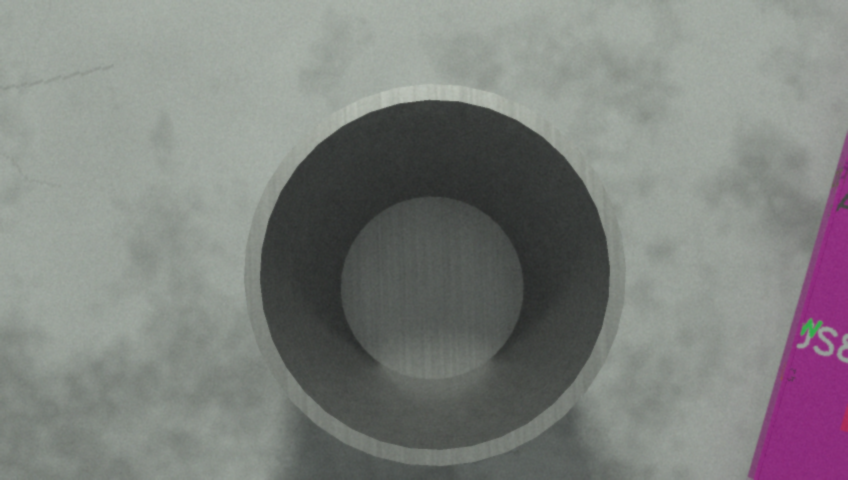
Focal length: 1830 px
The distance between the lens and the cup seen at (434, 274) is 447 millimetres.
From the lens, the spot at (447, 304) is about 447 millimetres away.
The depth of the spot at (246, 351) is 450 millimetres.
The spot at (2, 74) sits 454 millimetres from the camera.
